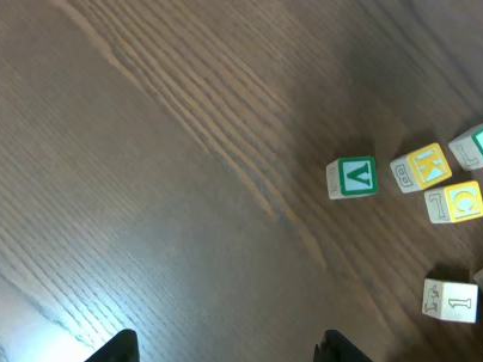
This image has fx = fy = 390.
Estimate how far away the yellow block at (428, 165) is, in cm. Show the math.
Physical size ≈ 3.0 cm
Edge pixels: (422, 149), (436, 183)
Size in the image = √((436 − 422)² + (183 − 149)²) = 37 px
Distance = focal length × physical size / size in the image = 390 × 3.0 / 37 = 31.6 cm
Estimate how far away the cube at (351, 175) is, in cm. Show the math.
Physical size ≈ 3.1 cm
Edge pixels: (350, 158), (353, 197)
Size in the image = √((353 − 350)² + (197 − 158)²) = 39 px
Distance = focal length × physical size / size in the image = 390 × 3.1 / 39 = 31.0 cm
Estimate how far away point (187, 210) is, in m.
0.33
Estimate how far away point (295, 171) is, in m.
0.34
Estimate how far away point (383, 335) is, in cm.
33.3
